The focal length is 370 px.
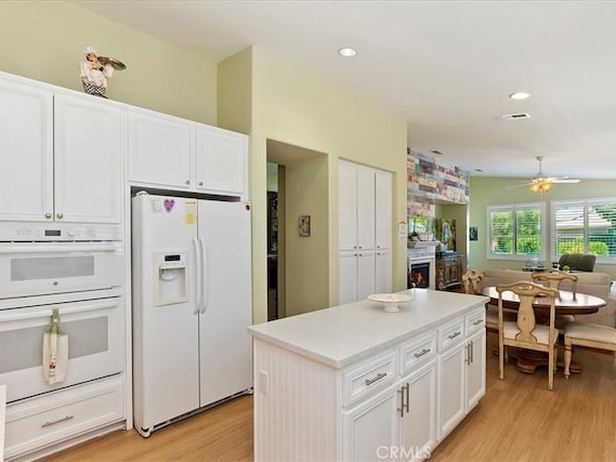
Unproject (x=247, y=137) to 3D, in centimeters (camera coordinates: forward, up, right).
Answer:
(312, 79, -51)

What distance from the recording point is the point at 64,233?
2.25 meters

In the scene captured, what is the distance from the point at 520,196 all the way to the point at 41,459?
1035 cm

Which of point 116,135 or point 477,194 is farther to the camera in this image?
point 477,194

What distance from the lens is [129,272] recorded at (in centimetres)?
252

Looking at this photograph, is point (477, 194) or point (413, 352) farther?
point (477, 194)

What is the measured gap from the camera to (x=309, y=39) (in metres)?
2.90

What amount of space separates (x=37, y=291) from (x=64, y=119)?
1031 millimetres

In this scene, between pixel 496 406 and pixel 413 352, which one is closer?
pixel 413 352

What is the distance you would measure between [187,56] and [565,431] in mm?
4160

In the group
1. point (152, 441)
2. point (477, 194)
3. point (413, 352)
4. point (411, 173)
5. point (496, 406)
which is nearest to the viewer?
point (413, 352)

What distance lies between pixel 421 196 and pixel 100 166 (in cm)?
556

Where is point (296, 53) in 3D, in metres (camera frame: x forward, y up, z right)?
(3.15, 1.53, -0.10)

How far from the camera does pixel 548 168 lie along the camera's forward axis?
7462 mm

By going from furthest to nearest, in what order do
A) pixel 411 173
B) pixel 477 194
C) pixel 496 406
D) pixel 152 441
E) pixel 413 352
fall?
1. pixel 477 194
2. pixel 411 173
3. pixel 496 406
4. pixel 152 441
5. pixel 413 352

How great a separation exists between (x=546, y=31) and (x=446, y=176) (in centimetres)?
508

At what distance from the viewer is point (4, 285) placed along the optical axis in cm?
206

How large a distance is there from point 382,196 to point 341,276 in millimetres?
1273

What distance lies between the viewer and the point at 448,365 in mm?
2282

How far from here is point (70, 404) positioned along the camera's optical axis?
7.50 ft

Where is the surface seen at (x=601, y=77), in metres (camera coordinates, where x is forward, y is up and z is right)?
(3.21, 1.38, 2.63)

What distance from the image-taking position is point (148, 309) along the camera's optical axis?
2.48 meters

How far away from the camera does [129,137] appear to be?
2499mm
